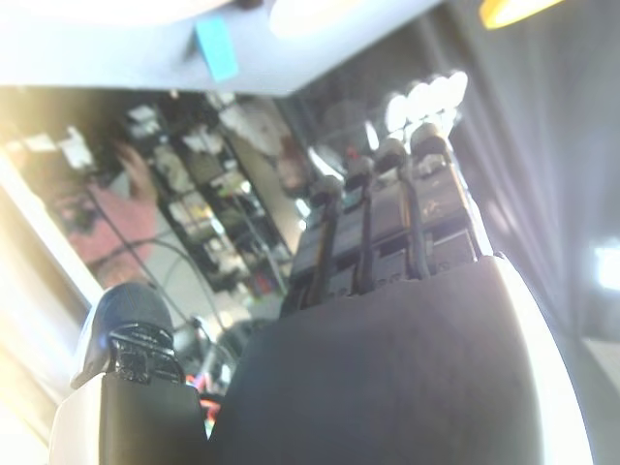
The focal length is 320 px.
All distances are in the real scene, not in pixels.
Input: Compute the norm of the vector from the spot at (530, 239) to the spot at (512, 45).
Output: Approximately 44.1 centimeters
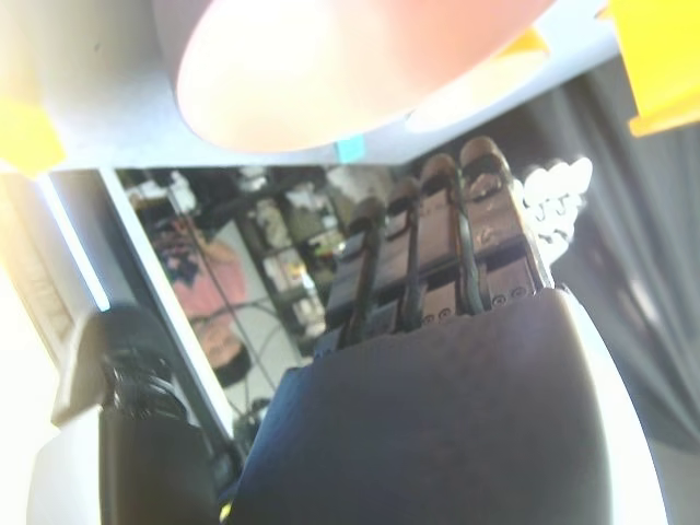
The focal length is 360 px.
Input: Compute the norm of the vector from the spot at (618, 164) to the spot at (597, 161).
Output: Approximately 3.8 centimeters
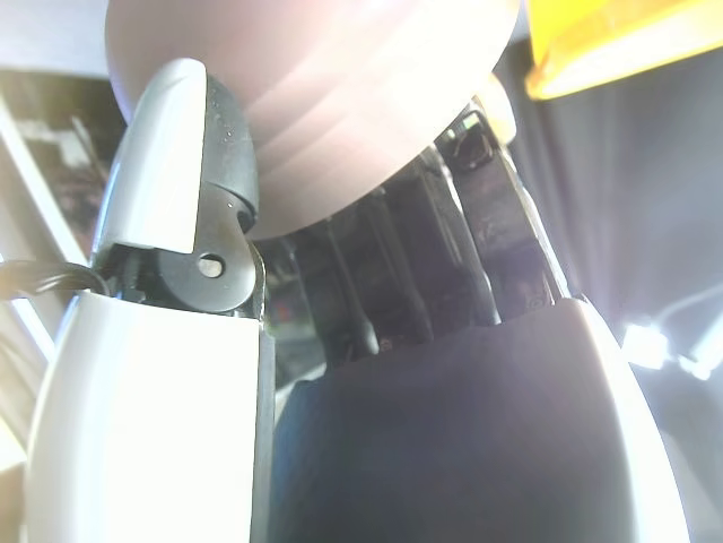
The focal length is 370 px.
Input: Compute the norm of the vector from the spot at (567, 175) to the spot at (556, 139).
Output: Approximately 8.0 centimeters
